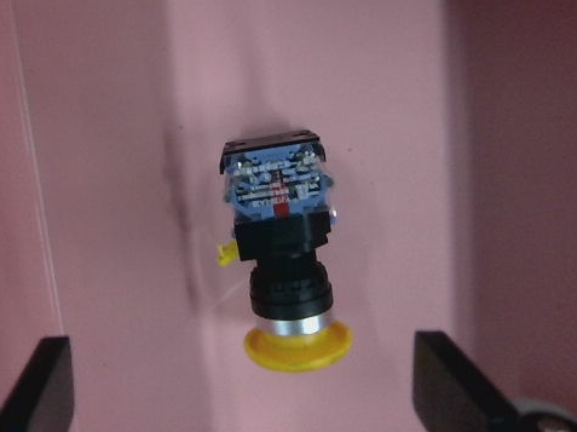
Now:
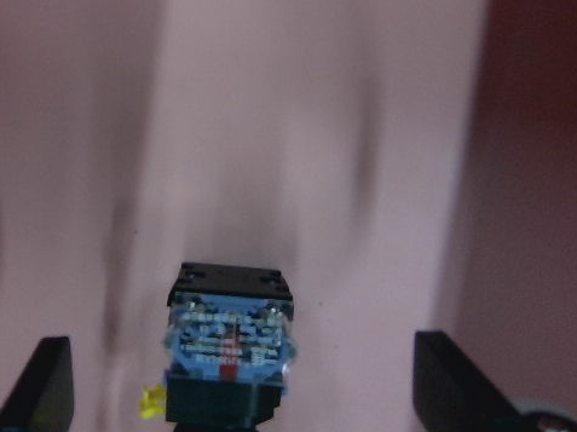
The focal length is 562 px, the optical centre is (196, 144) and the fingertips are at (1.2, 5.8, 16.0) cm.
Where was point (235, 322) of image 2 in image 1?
[277, 168]
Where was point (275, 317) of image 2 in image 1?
[309, 157]
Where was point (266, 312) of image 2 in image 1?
[301, 155]
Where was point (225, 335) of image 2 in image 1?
[271, 180]
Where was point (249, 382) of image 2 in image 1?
[300, 214]
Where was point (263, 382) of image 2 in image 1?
[311, 212]
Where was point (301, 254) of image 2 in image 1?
[324, 115]
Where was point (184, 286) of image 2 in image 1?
[230, 150]
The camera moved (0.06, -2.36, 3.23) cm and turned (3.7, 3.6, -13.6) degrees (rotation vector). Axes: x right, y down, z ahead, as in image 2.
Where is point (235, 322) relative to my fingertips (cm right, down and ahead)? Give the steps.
Match in image 1: (277, 168)
Lens distortion: small
Corrected for the turn = (277, 168) rotated by (-3.7, -3.6, 13.6) degrees = (230, 218)
Disparity in y = 218 - 322 = -104 px
Pixels from centre = 218 - 144 = 74 px
Depth = (focal length × move down - pixels from centre × move ahead) / disparity = (562 × (-2.36) - 74 × 3.23) / (-104) = (-1326.32 - 239.02) / (-104) = -1565.34 / (-104) = 15.1 cm
Right of the camera = (x - centre x) × depth / focal length = (235 - 196) × 15.1 / 562 = 1.0 cm
Down from the camera = (y - centre y) × depth / focal length = (322 - 144) × 15.1 / 562 = 4.8 cm
Offset = (right, down, depth) - fingertips = (1.0, 4.8, 15.1) - (1.2, 5.8, 16.0) = (-0.2, -1.0, -0.9) cm
Between the fingers? maybe
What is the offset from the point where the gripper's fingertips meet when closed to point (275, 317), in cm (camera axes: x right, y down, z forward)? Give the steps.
Match in image 1: (309, 157)
Lens distortion: small
Corrected for the turn = (309, 157) rotated by (-3.7, -3.6, 13.6) degrees = (263, 215)
Disparity in y = 215 - 317 = -102 px
Pixels from centre = 215 - 144 = 71 px
Depth = (focal length × move down - pixels from centre × move ahead) / disparity = (562 × (-2.36) - 71 × 3.23) / (-102) = (-1326.32 - 229.33) / (-102) = -1555.65 / (-102) = 15.3 cm
Right of the camera = (x - centre x) × depth / focal length = (275 - 196) × 15.3 / 562 = 2.2 cm
Down from the camera = (y - centre y) × depth / focal length = (317 - 144) × 15.3 / 562 = 4.7 cm
Offset = (right, down, depth) - fingertips = (2.2, 4.7, 15.3) - (1.2, 5.8, 16.0) = (1.0, -1.1, -0.7) cm
Between the fingers? maybe
